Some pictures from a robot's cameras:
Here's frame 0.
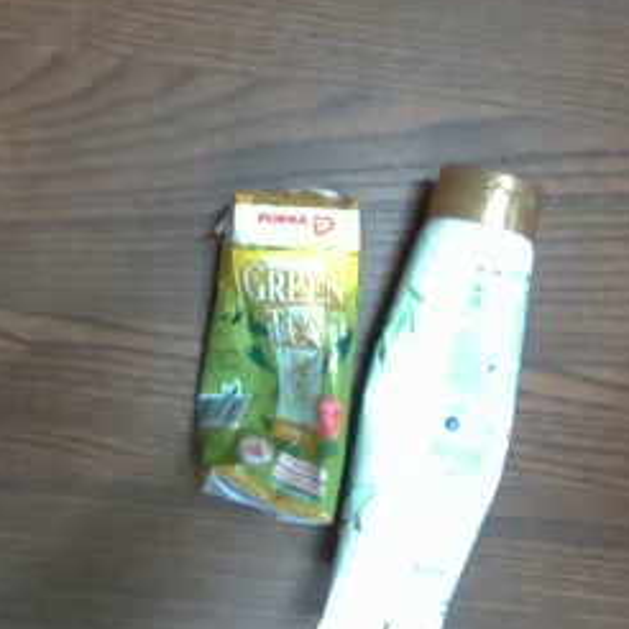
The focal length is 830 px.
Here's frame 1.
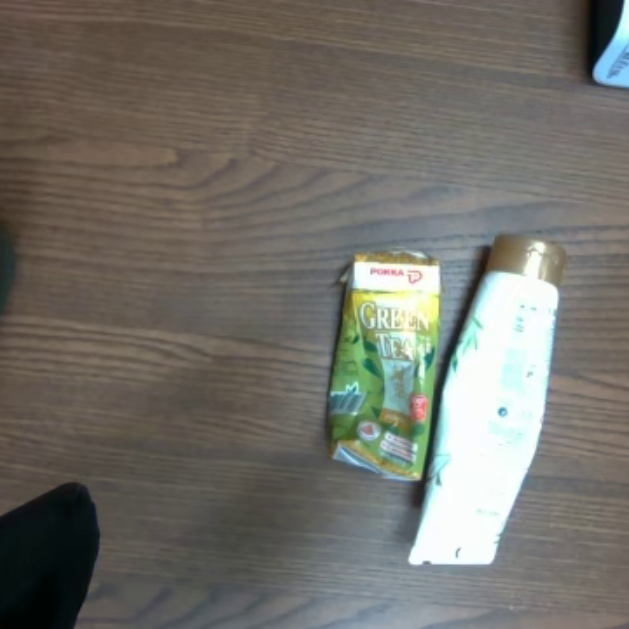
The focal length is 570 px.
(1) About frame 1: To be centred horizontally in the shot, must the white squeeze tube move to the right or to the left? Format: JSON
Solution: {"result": "left"}
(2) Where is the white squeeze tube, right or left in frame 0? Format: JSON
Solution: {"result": "right"}
